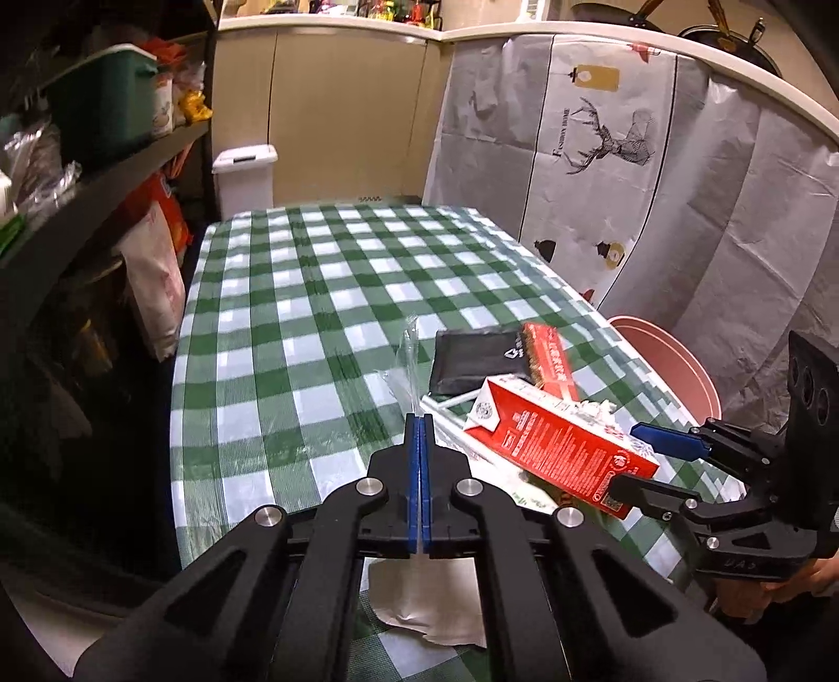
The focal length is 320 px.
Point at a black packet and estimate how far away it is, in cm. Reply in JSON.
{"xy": [467, 356], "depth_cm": 26.4}
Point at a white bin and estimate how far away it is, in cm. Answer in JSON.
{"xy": [243, 169], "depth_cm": 69.2}
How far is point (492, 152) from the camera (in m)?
0.794
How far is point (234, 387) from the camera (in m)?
0.214
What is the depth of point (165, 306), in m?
0.433
